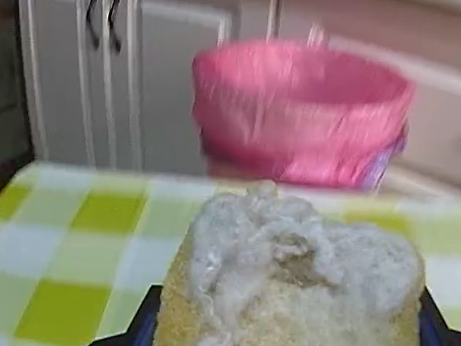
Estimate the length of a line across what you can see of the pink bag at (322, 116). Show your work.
Physical size ≈ 21.5 cm
Edges: (194, 102), (404, 125)
Size in the image = √((404 - 194)² + (125 - 102)²) = 211 px
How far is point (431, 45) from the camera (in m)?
0.576
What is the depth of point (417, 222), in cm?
41.1
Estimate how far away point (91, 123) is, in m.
1.020
